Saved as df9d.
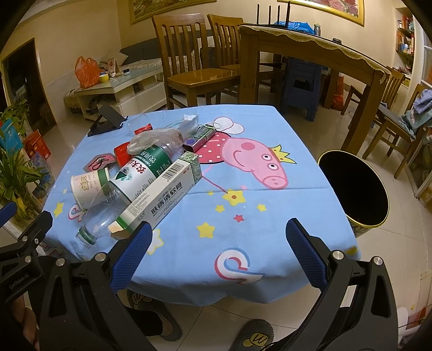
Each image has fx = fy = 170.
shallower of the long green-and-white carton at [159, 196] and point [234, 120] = the long green-and-white carton at [159, 196]
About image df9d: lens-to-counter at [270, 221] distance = 0.205 m
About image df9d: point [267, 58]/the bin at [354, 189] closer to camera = the bin at [354, 189]
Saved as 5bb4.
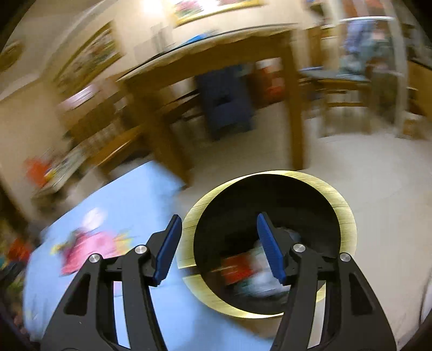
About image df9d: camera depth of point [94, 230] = 0.167 m
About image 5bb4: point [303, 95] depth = 0.582 m
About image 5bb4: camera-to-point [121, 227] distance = 0.241 m
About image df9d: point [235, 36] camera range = 1.075 m
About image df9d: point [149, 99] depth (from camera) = 1.329 m
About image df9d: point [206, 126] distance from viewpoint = 0.341 m
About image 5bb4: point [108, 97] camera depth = 0.957 m
